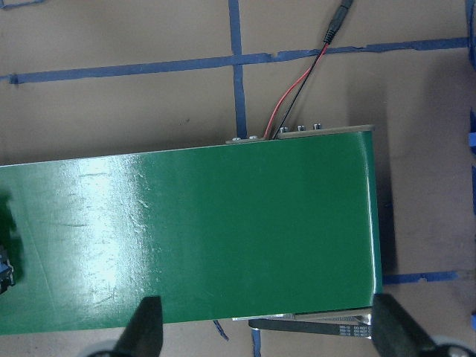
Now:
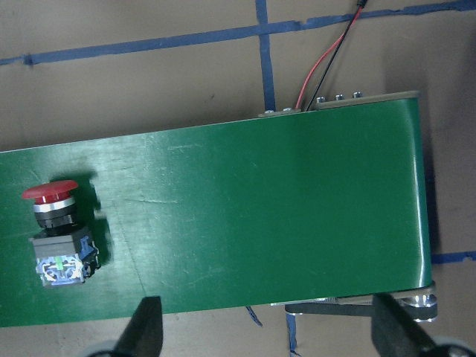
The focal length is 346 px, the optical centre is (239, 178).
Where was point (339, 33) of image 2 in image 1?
[307, 67]
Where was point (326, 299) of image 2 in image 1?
[284, 315]
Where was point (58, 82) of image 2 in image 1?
[41, 101]
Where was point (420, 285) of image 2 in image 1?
[372, 304]
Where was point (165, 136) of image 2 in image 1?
[138, 158]
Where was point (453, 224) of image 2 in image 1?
[409, 247]
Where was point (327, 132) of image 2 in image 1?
[289, 159]
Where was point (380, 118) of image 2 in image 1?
[337, 149]
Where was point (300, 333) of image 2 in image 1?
[265, 347]
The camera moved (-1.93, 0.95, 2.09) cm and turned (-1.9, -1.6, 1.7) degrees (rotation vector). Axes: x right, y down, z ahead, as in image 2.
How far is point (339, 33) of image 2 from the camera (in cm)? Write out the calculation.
Match in image 1: (307, 67)
Lens distortion: small
With the camera's turn undone = (307, 67) rotated by (1.9, 1.6, -1.7) degrees = (314, 51)
Shift in x = 314 - 339 = -25 px
Pixels from centre = 314 - 239 = 75 px
Depth = (focal length * move right - pixels from centre * move ahead) / shift = (346 * (-1.93) - 75 * 2.09) / (-25) = (-667.78 - 156.75) / (-25) = -824.53 / (-25) = 33.0 cm
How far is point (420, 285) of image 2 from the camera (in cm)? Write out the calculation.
Match in image 1: (372, 304)
Lens distortion: small
With the camera's turn undone = (372, 304) rotated by (1.9, 1.6, -1.7) degrees = (385, 288)
Shift in x = 385 - 420 = -35 px
Pixels from centre = 385 - 239 = 146 px
Depth = (focal length * move right - pixels from centre * move ahead) / shift = (346 * (-1.93) - 146 * 2.09) / (-35) = (-667.78 - 305.14) / (-35) = -972.92 / (-35) = 27.8 cm
